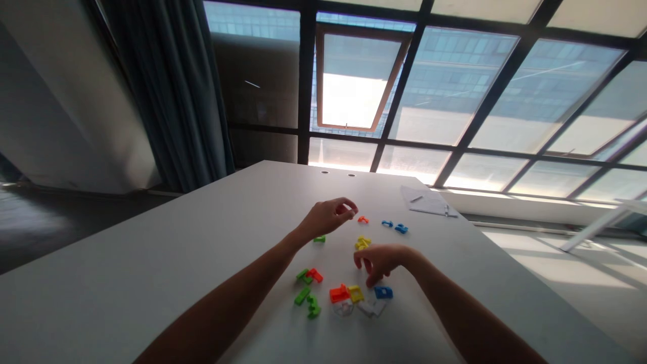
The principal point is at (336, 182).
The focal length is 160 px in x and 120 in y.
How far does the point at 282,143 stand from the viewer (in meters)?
1.712

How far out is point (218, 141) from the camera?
156.9 centimetres

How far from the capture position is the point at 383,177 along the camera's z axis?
109.1 cm

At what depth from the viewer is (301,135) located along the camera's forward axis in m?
1.641

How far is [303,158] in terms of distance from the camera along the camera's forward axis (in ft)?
5.759

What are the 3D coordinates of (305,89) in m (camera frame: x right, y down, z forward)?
(-0.267, -1.066, 1.367)

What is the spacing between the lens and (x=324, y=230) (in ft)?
0.979

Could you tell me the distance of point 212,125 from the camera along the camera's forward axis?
1.465 metres

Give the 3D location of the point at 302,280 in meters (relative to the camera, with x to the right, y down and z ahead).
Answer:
(-0.076, 0.299, 0.358)

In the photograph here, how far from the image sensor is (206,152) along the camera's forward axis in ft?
5.097

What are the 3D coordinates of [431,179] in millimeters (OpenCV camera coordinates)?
(1163, -40, 1943)

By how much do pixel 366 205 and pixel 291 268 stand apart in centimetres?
47.5

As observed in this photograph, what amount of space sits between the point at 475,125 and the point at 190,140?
2681 mm

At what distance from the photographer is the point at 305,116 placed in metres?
1.535

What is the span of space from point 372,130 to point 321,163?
87.9 cm

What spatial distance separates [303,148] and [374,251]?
1.564m
